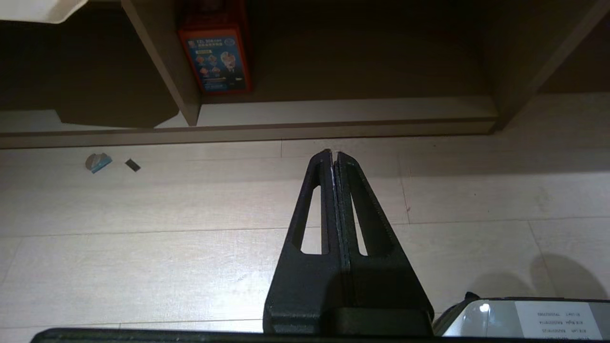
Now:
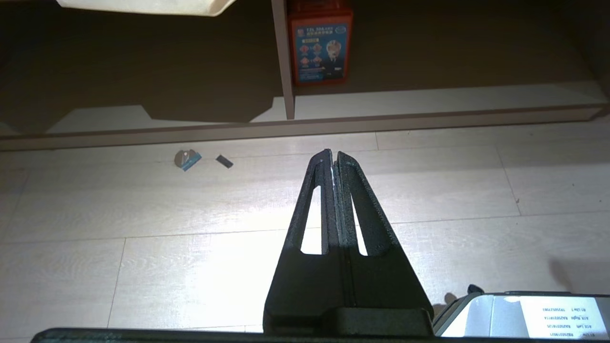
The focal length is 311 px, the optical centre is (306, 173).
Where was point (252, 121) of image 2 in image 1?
[157, 127]
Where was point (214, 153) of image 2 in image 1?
[123, 157]
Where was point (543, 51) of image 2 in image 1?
[446, 66]
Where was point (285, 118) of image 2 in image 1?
[187, 124]
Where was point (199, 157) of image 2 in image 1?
[109, 160]
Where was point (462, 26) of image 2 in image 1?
[373, 42]
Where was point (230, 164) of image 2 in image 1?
[138, 167]
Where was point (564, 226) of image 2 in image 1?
[451, 234]
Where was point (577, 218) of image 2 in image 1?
[465, 227]
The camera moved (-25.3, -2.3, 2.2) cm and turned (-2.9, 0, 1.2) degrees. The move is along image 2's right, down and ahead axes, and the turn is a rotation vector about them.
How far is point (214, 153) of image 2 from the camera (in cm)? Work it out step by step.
In image 1: (123, 157)
Lens distortion: small
With the camera's turn undone = (123, 157) rotated by (2.9, 0, -1.2) degrees = (122, 145)
Disparity in x = 122 - 214 = -92 px
Pixels from centre = 122 - 306 = -184 px
Depth = (focal length * move right - pixels from centre * move ahead) / disparity = (311 * (-25.3) - (-184) * 2.2) / (-92) = (-7868.3 - (-404.8)) / (-92) = -7463.5 / (-92) = 81.1 cm
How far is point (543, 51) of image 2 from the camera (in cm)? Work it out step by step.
In image 1: (446, 66)
Lens distortion: small
With the camera's turn undone = (446, 66) rotated by (2.9, 0, -1.2) degrees = (446, 45)
Disparity in x = 446 - 543 = -97 px
Pixels from centre = 446 - 306 = 140 px
Depth = (focal length * move right - pixels from centre * move ahead) / disparity = (311 * (-25.3) - 140 * 2.2) / (-97) = (-7868.3 - 308) / (-97) = -8176.3 / (-97) = 84.3 cm
